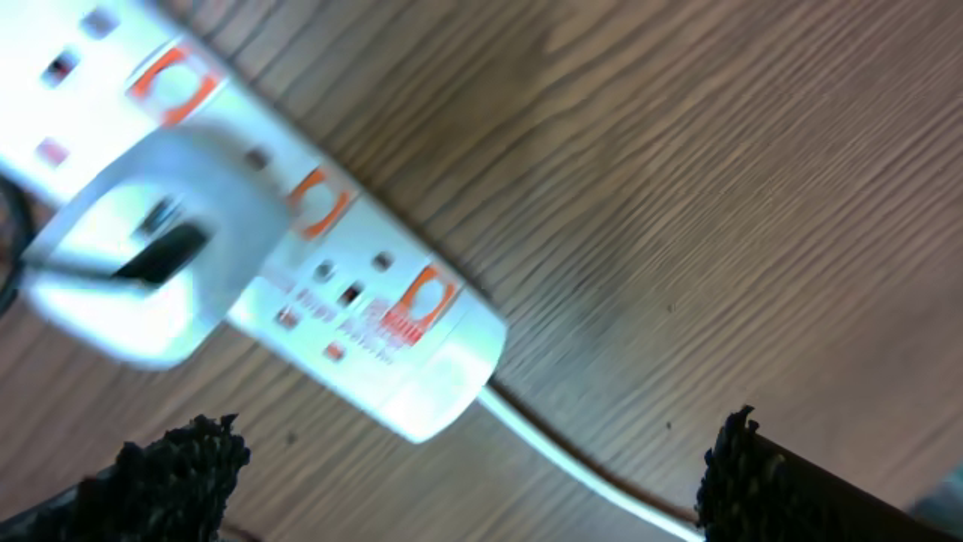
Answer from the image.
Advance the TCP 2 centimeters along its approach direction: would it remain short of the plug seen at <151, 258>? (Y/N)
Y.
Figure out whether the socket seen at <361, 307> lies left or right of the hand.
Left, judging by the image.
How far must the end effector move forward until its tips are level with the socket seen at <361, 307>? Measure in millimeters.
The socket seen at <361, 307>: 88 millimeters.
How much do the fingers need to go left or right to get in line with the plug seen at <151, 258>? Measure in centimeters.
8.5 centimeters left, approximately.
